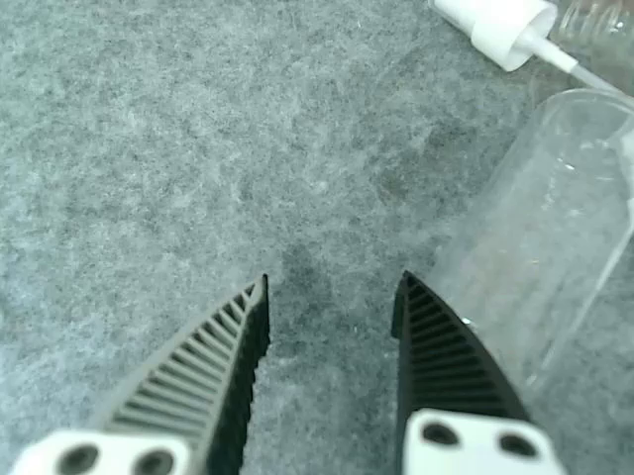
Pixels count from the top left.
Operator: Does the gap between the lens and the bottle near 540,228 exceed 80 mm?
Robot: Yes
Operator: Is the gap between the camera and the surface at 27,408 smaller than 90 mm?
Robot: No
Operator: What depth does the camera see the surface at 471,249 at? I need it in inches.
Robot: 6.2 in
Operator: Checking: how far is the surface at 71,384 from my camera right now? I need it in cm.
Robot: 15.0 cm
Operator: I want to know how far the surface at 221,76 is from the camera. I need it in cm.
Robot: 18.2 cm
